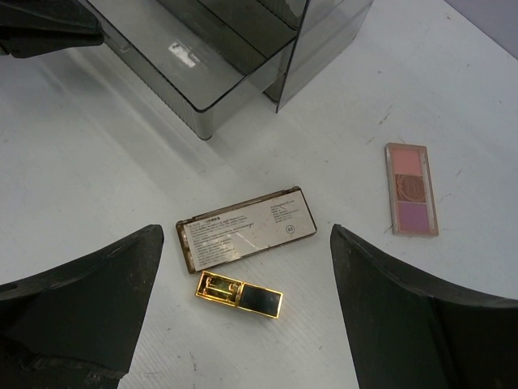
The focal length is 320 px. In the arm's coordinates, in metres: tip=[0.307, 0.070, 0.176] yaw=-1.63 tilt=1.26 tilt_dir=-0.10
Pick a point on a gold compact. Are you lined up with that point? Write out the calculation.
Gold compact: pixel (216, 288)
Going straight down, the gripper lands at: (230, 277)
Offset right in the image ~ -0.012 m
Offset up in the image ~ -0.012 m
Image right, in the arm's axes = (cos(yaw), sin(yaw)) = (cos(-1.63), sin(-1.63)) = (-0.059, -0.998)
Image up, in the arm's axes = (-sin(yaw), cos(yaw)) = (0.998, -0.059)
Move = offset right * image right + offset up * image up = -0.012 * (-0.059, -0.998) + (-0.012) * (0.998, -0.059) = (-0.011, 0.013) m
New position = tip + move = (0.307, 0.070) + (-0.011, 0.013) = (0.296, 0.083) m
Length of the move = sqrt((-0.011)**2 + 0.013**2) = 0.017 m
Lined up (within 0.02 m)? 0.017 < 0.02, so yes
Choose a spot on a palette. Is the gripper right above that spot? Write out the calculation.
Palette: pixel (413, 206)
Going straight down, the gripper lands at: (230, 277)
Offset right in the image ~ 0.190 m
Offset up in the image ~ 0.076 m
Image right, in the arm's axes = (cos(yaw), sin(yaw)) = (cos(-1.63), sin(-1.63)) = (-0.059, -0.998)
Image up, in the arm's axes = (-sin(yaw), cos(yaw)) = (0.998, -0.059)
Move = offset right * image right + offset up * image up = 0.190 * (-0.059, -0.998) + 0.076 * (0.998, -0.059) = (0.065, -0.194) m
New position = tip + move = (0.307, 0.070) + (0.065, -0.194) = (0.372, -0.124) m
Length of the move = sqrt(0.065**2 + (-0.194)**2) = 0.205 m
Lined up (within 0.02 m)? 0.205 >= 0.02, so no
